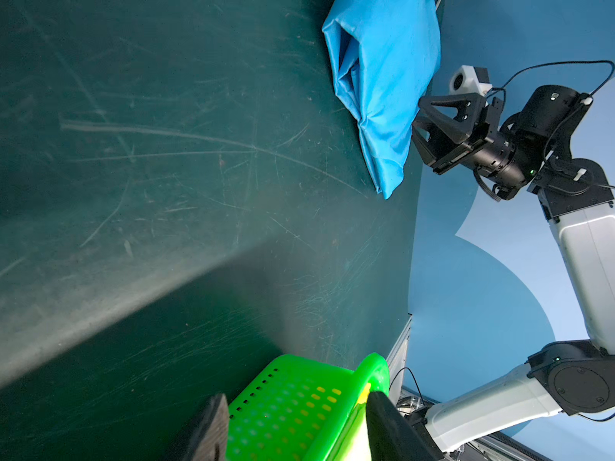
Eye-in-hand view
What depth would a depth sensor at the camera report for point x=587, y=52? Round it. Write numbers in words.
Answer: eighteen inches
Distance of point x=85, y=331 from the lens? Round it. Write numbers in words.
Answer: five inches
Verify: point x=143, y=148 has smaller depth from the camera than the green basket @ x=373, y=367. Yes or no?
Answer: yes
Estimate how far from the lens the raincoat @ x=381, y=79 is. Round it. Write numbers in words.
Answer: eleven inches
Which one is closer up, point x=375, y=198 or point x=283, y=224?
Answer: point x=283, y=224
